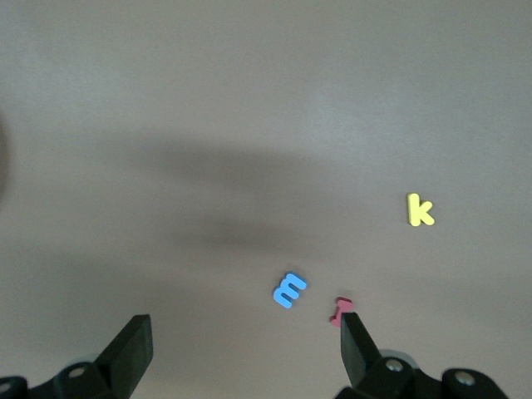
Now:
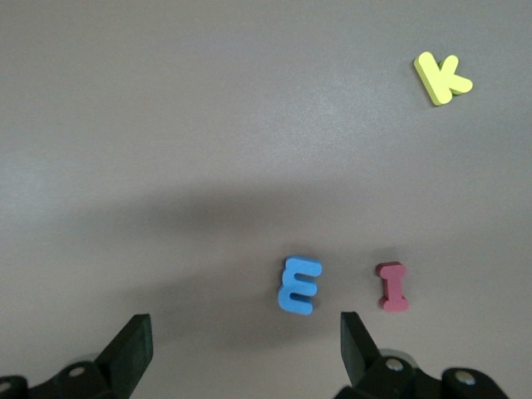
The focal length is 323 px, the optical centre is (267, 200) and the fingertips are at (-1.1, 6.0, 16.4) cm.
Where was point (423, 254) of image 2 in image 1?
[366, 302]
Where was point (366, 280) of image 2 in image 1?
[328, 303]
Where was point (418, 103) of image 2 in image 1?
[400, 218]
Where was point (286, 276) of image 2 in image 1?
[284, 282]
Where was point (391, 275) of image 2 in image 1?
[343, 306]
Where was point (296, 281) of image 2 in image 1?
[288, 287]
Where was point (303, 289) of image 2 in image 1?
[290, 293]
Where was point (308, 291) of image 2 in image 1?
[293, 295]
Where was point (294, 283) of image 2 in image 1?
[286, 288]
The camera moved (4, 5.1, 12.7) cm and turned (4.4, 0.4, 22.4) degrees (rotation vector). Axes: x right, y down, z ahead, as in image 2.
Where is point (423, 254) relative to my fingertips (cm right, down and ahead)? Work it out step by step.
In image 1: (366, 302)
Lens distortion: small
With the camera's turn undone = (366, 302) rotated by (-4.4, -0.4, -22.4) degrees = (403, 283)
Shift in y = 283 - 254 = 29 px
Pixels from centre = 283 - 200 = 83 px
Depth = (focal length * move down - pixels from centre * move ahead) / shift = (323 * 5.1 - 83 * 12.7) / 29 = (1647.3 - 1054.1) / 29 = 593.2 / 29 = 20.5 cm
Right of the camera = (x - centre x) * depth / focal length = (423 - 267) * 20.5 / 323 = 9.9 cm
Down from the camera = (y - centre y) * depth / focal length = (254 - 200) * 20.5 / 323 = 3.4 cm
From the fingertips = (right, down, depth) - fingertips = (9.9, 3.4, 20.5) - (-1.1, 6.0, 16.4) = (11.0, -2.6, 4.1) cm
Between the fingers? no
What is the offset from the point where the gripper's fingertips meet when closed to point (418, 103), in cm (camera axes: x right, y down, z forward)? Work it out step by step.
In image 1: (400, 218)
Lens distortion: small
With the camera's turn undone = (400, 218) rotated by (-4.4, -0.4, -22.4) degrees = (399, 191)
Shift in y = 191 - 103 = 88 px
Pixels from centre = 191 - 200 = -9 px
Depth = (focal length * move down - pixels from centre * move ahead) / shift = (323 * 5.1 - (-9) * 12.7) / 88 = (1647.3 - (-114.3)) / 88 = 1761.6 / 88 = 20.0 cm
Right of the camera = (x - centre x) * depth / focal length = (418 - 267) * 20.0 / 323 = 9.3 cm
Down from the camera = (y - centre y) * depth / focal length = (103 - 200) * 20.0 / 323 = -6.0 cm
From the fingertips = (right, down, depth) - fingertips = (9.3, -6.0, 20.0) - (-1.1, 6.0, 16.4) = (10.4, -12.0, 3.6) cm
Between the fingers? no
